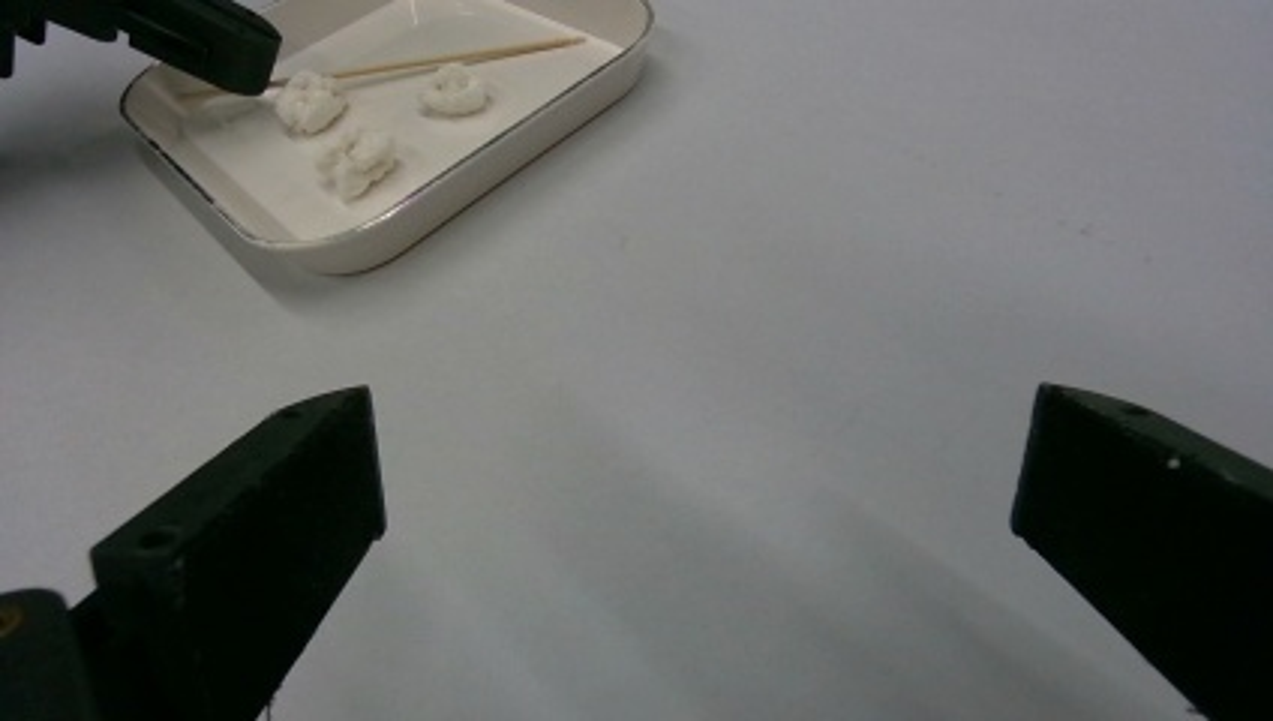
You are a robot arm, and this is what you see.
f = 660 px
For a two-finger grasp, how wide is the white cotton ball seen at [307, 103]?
0.9 in.

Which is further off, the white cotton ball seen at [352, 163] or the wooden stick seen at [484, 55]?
The wooden stick.

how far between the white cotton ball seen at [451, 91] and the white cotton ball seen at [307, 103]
2.0 in.

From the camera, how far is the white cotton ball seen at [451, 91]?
8.6 in.

